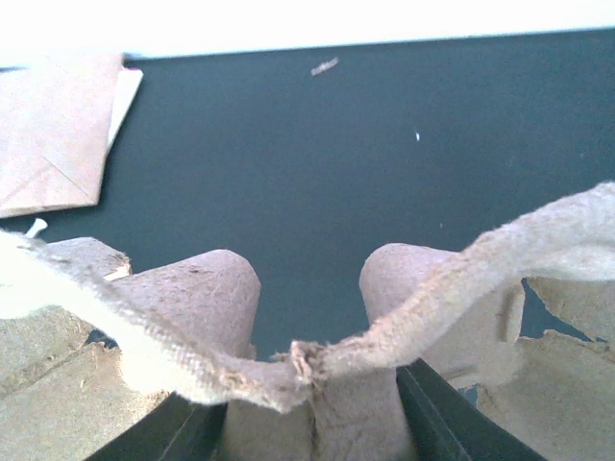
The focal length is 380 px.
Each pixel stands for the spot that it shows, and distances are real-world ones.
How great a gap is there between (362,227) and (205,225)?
167mm

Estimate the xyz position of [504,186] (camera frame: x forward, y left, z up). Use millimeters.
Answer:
(371, -200, 45)

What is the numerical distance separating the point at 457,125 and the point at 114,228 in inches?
15.73

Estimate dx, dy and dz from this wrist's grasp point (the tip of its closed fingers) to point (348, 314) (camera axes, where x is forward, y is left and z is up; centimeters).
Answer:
(24.3, -3.7, -4.1)

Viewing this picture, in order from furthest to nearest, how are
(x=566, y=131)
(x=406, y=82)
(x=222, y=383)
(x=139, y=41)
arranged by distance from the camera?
(x=139, y=41) → (x=406, y=82) → (x=566, y=131) → (x=222, y=383)

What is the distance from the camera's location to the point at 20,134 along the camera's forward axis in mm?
469

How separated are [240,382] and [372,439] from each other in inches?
1.02

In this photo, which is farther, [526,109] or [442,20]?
[442,20]

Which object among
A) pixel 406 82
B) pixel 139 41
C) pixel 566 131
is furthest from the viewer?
pixel 139 41

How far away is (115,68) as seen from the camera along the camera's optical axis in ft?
1.721

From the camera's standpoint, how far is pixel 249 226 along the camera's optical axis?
1.297 ft

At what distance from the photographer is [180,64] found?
534mm

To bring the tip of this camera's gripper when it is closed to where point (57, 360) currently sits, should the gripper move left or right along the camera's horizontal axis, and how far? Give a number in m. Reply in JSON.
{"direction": "left", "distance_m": 0.075}

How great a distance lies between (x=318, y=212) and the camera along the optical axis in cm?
39.0

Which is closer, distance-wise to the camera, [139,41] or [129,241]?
[129,241]

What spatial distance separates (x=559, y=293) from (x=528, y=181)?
300 millimetres

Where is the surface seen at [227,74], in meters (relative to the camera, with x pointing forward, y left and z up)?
(0.509, 0.104, 0.214)

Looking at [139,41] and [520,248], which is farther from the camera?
[139,41]

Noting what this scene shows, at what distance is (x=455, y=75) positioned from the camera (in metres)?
0.447

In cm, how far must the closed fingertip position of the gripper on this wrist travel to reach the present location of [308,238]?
28.4

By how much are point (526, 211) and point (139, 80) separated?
51.2cm

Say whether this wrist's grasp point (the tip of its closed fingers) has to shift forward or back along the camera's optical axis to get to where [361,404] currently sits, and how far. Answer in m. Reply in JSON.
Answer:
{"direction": "back", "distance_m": 0.028}

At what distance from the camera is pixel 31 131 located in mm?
471

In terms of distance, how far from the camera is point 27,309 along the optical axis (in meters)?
0.095

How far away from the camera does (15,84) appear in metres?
0.536

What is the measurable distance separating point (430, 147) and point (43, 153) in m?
0.459

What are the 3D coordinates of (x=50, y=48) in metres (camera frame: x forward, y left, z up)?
(0.573, 0.390, 0.283)
